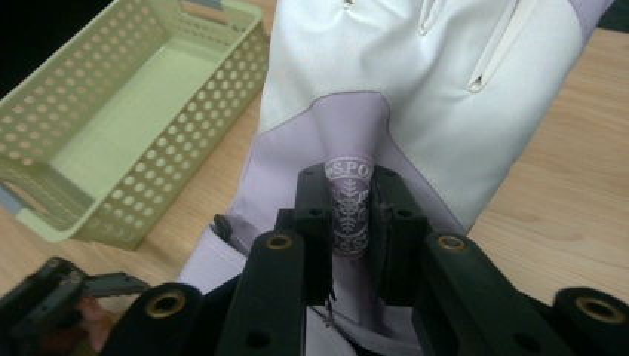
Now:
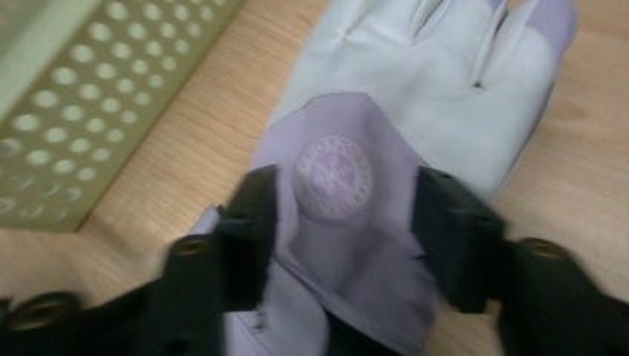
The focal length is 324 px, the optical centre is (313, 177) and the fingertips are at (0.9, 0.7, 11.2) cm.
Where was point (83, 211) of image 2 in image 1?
[141, 236]
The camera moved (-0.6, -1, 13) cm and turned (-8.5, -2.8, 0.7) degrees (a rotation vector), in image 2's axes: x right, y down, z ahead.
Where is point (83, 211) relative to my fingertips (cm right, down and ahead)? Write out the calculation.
Match in image 1: (141, 236)
Lens distortion: small
Without the rotation = (141, 236) rotated by (8.5, 2.8, -0.7) degrees = (164, 188)
Parallax in x = 164 - 83 = 81 px
Pixels from centre = 164 - 313 = -149 px
Depth = (focal length * move right - pixels from centre * move ahead) / parallax = (324 * (-0.6) - (-149) * 13) / 81 = (-194.4 - (-1937)) / 81 = 1742.6 / 81 = 21.5 cm
Right of the camera: about -15.4 cm
Down from the camera: about 2.3 cm
From the fingertips = (right, down, depth) - fingertips = (-15.4, 2.3, 21.5) - (0.9, 0.7, 11.2) = (-16.3, 1.6, 10.3) cm
Between the fingers? no
